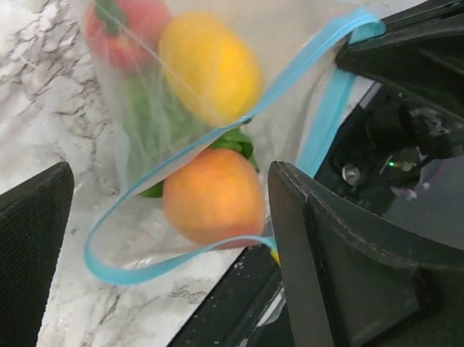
Measured left/right from the fingertips, the yellow oval fruit at 211,64 sits 0.8 inches to the right.
The camera is separated from the yellow oval fruit at 211,64 by 10.2 inches.
